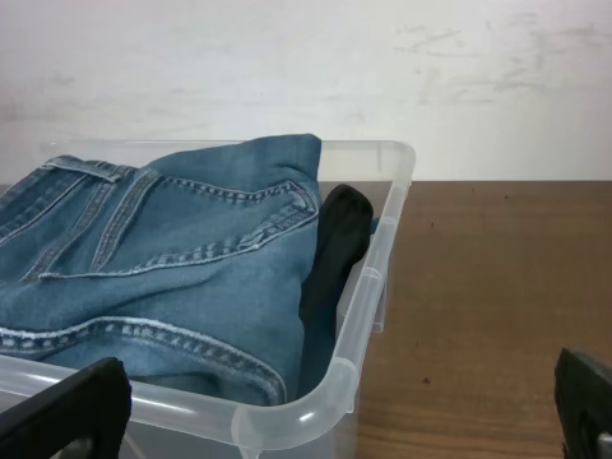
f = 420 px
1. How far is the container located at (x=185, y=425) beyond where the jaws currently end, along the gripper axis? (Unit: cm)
2.3 centimetres
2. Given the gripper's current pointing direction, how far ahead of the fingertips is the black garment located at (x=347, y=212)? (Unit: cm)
19.1 centimetres
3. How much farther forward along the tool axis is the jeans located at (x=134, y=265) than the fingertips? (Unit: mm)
131 millimetres
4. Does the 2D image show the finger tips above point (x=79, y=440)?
yes
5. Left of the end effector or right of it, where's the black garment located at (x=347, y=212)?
right
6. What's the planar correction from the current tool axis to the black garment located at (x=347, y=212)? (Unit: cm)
1.4 centimetres right, 3.7 centimetres down
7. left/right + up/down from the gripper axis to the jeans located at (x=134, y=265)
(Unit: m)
0.109 metres left, 0.045 metres down
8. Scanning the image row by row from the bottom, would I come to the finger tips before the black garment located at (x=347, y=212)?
yes
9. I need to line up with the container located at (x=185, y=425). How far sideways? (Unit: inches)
1.8 inches left
